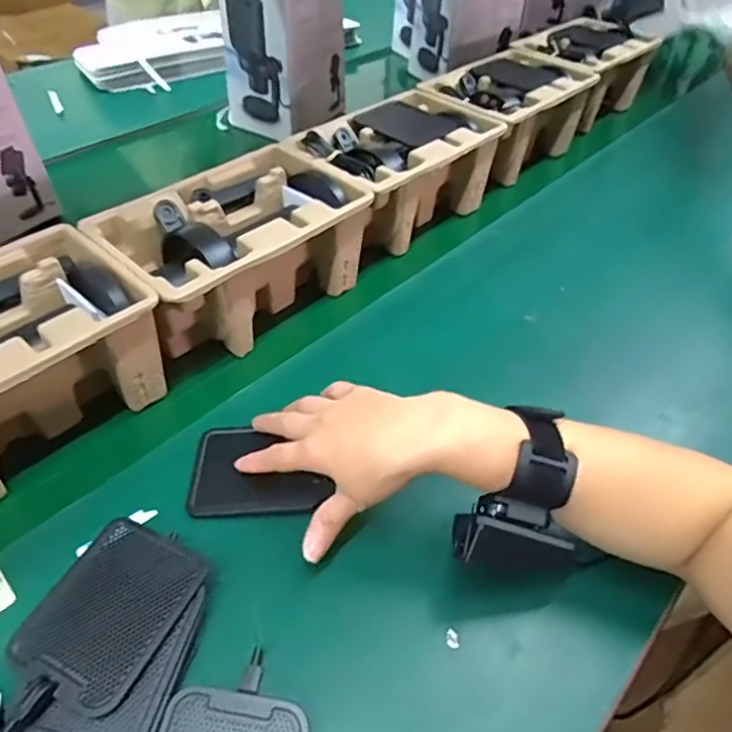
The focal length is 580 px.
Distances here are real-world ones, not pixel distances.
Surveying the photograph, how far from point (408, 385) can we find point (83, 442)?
30.1cm

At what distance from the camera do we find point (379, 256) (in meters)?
0.681

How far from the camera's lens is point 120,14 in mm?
1373

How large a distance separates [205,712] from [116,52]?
106.9 centimetres

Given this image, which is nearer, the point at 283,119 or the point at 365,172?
the point at 365,172

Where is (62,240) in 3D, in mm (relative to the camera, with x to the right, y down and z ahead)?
(-250, -104, 481)

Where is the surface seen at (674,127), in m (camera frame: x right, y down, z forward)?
(0.559, -0.431, 1.052)

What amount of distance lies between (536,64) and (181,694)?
0.844 meters

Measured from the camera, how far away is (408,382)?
0.595m

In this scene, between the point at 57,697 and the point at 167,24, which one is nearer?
the point at 57,697

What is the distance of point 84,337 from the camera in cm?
40.7

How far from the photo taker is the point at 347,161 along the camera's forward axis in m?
0.596

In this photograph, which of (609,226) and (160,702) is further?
(609,226)

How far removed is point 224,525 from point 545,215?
20.91 inches

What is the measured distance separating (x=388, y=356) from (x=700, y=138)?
2.603ft

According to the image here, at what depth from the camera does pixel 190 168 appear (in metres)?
1.548

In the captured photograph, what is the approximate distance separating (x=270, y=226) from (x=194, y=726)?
1.204ft

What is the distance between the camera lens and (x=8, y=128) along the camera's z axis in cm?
60.3

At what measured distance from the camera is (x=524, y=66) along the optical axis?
0.825m

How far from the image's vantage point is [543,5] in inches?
49.54

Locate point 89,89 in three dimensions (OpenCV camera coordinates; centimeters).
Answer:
(-45.8, -45.8, 96.5)

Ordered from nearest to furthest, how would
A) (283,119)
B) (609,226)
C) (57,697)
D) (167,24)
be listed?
(57,697)
(609,226)
(283,119)
(167,24)

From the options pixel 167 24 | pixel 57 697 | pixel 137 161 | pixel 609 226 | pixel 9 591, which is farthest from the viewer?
pixel 137 161
